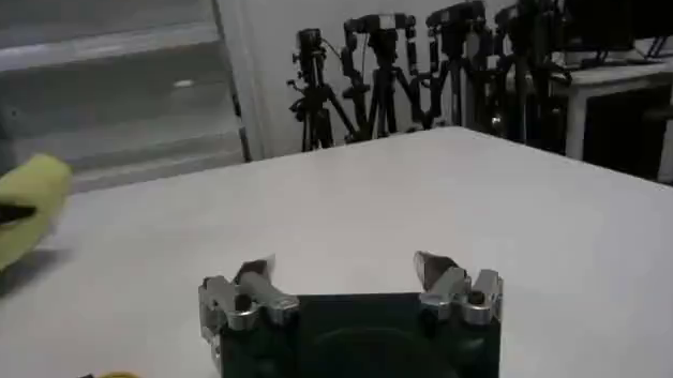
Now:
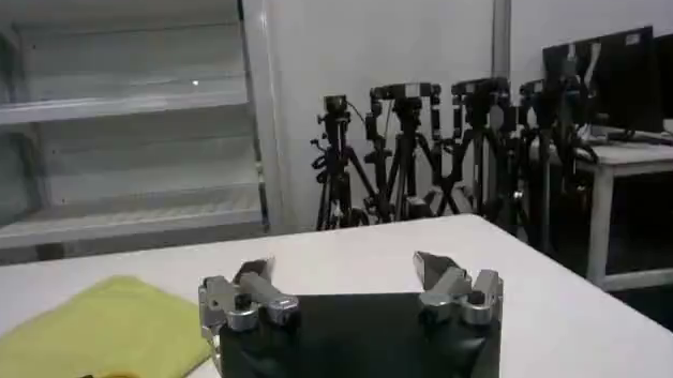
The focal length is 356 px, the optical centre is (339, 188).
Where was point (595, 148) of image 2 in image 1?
[569, 71]
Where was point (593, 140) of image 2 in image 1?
[567, 68]
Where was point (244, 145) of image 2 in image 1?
[221, 91]
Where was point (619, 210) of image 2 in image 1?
[592, 131]
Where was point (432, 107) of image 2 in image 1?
[408, 40]
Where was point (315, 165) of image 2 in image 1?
[293, 108]
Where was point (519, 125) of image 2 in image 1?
[494, 56]
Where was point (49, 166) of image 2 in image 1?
[10, 128]
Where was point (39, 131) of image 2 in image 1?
out of view
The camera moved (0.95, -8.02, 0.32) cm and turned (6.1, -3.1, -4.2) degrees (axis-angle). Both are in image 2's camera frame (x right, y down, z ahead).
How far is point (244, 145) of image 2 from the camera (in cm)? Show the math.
Match in image 1: (221, 91)
Lens distortion: small
Corrected for the turn = (221, 91) rotated by (-6.1, 3.1, 4.2) degrees = (250, 125)
Parallax in y = 125 - 145 = -20 px
Pixels from centre = 125 - 188 = -63 px
Depth = (focal length * move down - pixels from centre * move ahead) / parallax = (356 * (-8.02) - (-63) * 0.32) / (-20) = (-2855.12 - (-20.16)) / (-20) = -2834.96 / (-20) = 141.7 cm
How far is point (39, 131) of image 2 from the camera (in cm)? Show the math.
Match in image 1: out of view, so can't triangulate
Estimated depth ≈ 134.7 cm
